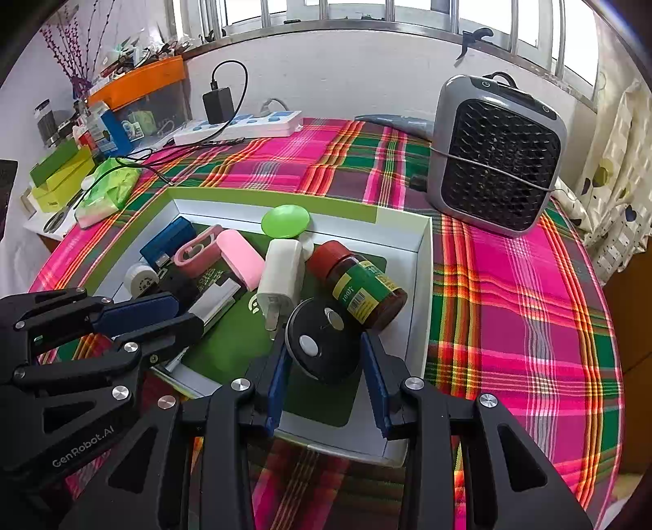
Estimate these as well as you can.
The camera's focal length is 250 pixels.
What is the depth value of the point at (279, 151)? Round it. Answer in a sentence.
The point at (279, 151) sits 12 inches from the camera.
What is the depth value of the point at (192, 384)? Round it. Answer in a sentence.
The point at (192, 384) sits 5 inches from the camera.
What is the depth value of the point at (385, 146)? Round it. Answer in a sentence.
The point at (385, 146) sits 12 inches from the camera.
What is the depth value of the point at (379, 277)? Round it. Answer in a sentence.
The point at (379, 277) sits 5 inches from the camera.
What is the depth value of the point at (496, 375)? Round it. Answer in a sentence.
The point at (496, 375) sits 5 inches from the camera.
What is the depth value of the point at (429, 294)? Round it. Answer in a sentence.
The point at (429, 294) sits 5 inches from the camera.
